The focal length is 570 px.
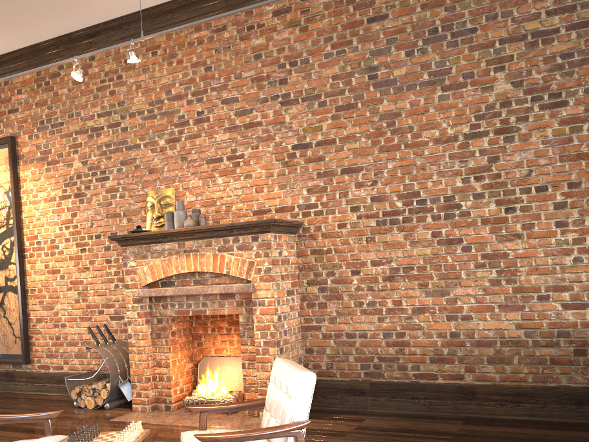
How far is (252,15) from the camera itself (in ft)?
20.4

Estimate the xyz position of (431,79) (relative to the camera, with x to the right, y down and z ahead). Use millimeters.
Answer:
(1250, -1275, 5351)

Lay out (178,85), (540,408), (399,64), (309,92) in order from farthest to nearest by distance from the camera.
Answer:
(178,85)
(309,92)
(399,64)
(540,408)

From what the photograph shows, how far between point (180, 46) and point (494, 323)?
4459mm

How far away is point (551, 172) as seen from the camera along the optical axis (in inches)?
191

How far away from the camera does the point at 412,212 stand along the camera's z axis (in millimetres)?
5353

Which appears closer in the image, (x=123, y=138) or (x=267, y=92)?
(x=267, y=92)

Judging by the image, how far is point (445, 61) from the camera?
531 centimetres

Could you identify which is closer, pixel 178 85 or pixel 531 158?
pixel 531 158

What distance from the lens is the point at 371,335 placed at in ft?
17.9

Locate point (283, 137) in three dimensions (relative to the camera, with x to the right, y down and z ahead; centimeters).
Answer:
(-11, -84, 598)

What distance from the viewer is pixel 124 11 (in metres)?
6.65

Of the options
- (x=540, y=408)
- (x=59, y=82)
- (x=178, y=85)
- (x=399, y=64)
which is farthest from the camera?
(x=59, y=82)

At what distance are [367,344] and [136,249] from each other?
8.54ft

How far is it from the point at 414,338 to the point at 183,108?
356 cm

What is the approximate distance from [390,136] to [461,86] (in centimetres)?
75

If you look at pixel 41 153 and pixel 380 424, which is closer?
pixel 380 424

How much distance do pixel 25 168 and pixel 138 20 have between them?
8.27ft

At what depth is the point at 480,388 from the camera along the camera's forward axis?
16.3ft

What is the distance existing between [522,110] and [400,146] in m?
1.09

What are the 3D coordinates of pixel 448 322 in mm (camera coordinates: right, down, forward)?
(1405, 926, 5146)

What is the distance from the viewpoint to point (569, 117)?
4.83 metres

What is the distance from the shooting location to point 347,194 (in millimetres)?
5647
